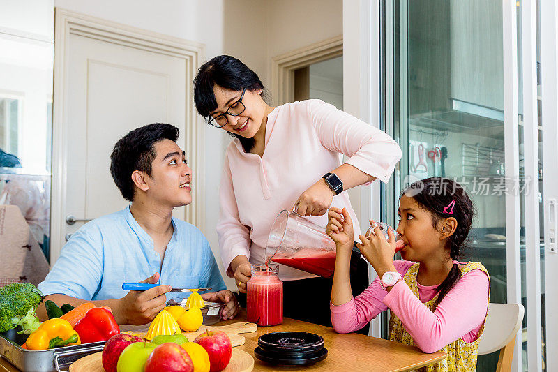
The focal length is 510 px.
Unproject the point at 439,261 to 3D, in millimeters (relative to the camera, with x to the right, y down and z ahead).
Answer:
(471, 221, 1481)

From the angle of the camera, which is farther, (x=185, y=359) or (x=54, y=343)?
(x=54, y=343)

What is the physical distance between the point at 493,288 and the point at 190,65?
2487 millimetres

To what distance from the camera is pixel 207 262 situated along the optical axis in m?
1.90

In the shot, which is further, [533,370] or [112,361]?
[533,370]

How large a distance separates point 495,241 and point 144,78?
2430mm

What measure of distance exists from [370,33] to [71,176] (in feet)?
6.46

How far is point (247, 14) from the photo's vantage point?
389 cm

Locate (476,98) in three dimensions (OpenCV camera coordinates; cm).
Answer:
(91, -41, 234)

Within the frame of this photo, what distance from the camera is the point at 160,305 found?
1.32m

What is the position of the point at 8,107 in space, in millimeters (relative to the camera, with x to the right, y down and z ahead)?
(-1462, -426, 2736)

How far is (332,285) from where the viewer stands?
1.48m

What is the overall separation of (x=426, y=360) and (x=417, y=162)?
1558 mm

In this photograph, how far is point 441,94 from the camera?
2.48m

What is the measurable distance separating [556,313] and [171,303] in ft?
5.28

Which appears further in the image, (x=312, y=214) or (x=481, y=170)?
(x=481, y=170)

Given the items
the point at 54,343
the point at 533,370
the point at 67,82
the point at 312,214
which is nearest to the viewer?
the point at 54,343

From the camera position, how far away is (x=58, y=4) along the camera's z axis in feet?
9.86

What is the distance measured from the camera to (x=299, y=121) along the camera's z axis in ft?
5.46

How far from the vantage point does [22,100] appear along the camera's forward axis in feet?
9.18

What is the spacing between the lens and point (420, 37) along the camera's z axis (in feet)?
8.48

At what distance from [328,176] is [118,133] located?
2231 mm

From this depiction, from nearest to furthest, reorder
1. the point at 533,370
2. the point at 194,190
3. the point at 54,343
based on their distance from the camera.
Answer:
1. the point at 54,343
2. the point at 533,370
3. the point at 194,190
